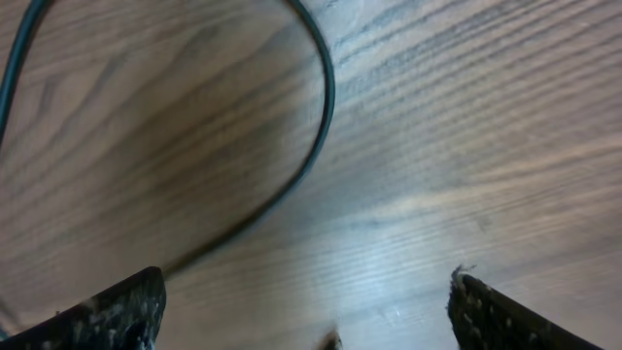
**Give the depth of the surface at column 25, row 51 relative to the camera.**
15 cm

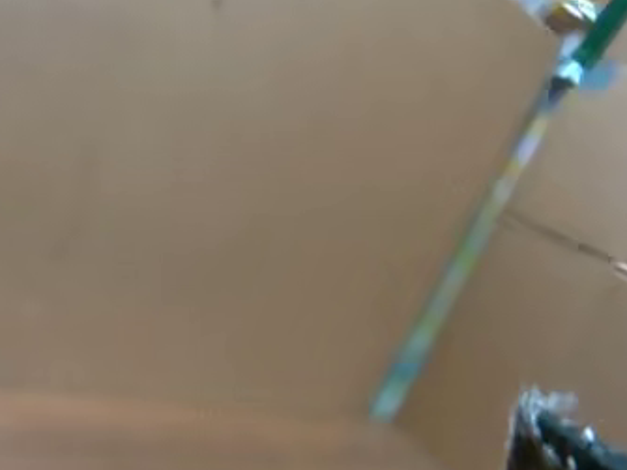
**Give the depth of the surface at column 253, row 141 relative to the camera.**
79 cm

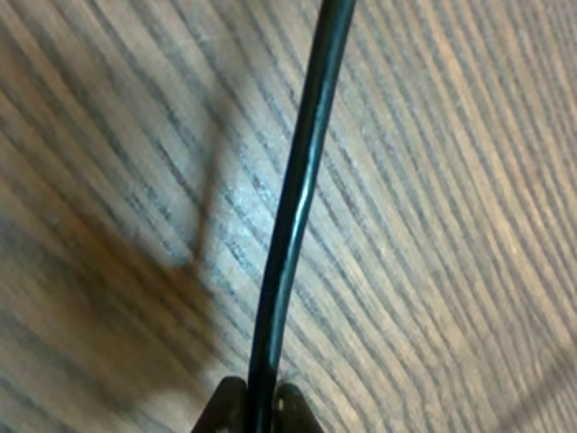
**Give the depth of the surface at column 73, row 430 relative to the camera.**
11 cm

